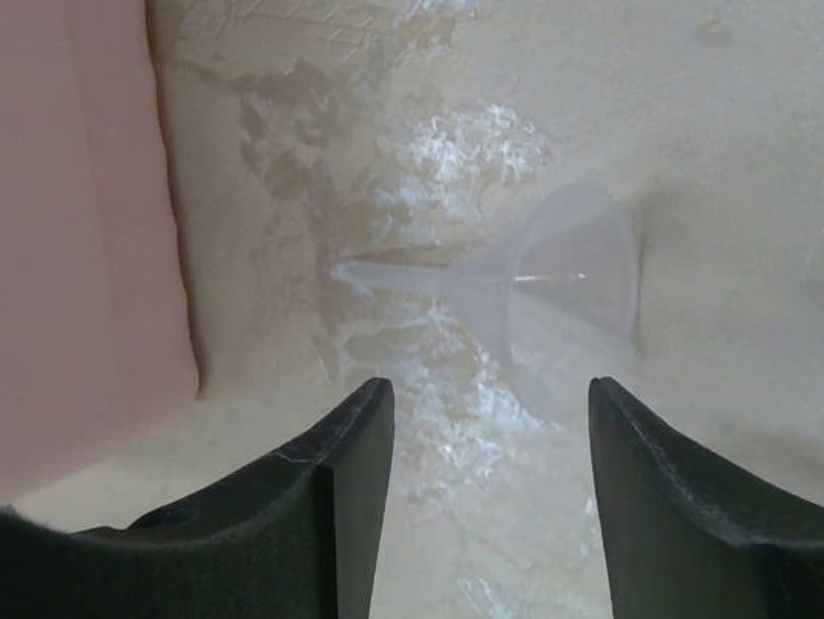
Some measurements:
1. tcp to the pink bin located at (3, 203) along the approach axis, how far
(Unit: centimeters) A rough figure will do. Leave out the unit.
7
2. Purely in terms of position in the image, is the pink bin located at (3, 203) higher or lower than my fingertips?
higher
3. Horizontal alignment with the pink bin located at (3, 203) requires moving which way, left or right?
left
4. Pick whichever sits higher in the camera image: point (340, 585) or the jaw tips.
the jaw tips
